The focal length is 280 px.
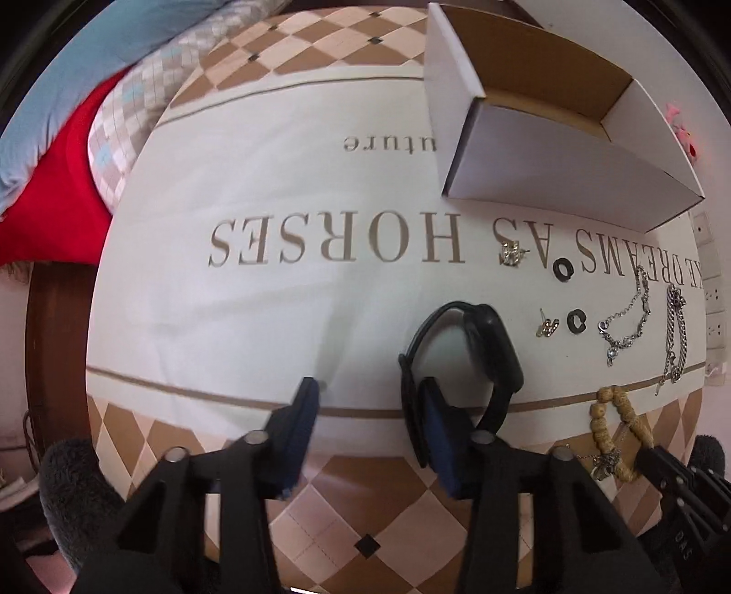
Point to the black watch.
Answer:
(475,352)

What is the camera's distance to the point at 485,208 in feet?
0.463

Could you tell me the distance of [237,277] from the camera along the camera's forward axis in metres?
0.143

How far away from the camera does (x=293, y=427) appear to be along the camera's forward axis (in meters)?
0.083

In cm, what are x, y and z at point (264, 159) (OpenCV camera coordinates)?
(-6.7, -9.8, 15.4)

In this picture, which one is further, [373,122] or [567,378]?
[373,122]

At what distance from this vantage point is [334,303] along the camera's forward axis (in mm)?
138

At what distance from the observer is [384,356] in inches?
5.24

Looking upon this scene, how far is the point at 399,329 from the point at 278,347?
0.061 m

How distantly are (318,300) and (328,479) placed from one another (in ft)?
0.306

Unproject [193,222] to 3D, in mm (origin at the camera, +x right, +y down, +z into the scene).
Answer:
(-113, -57, 150)

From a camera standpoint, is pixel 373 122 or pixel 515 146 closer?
pixel 515 146

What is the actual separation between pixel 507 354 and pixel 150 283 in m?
0.208

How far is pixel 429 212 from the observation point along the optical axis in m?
0.142

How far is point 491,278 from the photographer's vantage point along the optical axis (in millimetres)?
136

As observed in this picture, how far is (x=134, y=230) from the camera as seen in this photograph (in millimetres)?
154

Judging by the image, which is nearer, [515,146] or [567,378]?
[515,146]

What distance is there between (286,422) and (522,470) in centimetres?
7.5
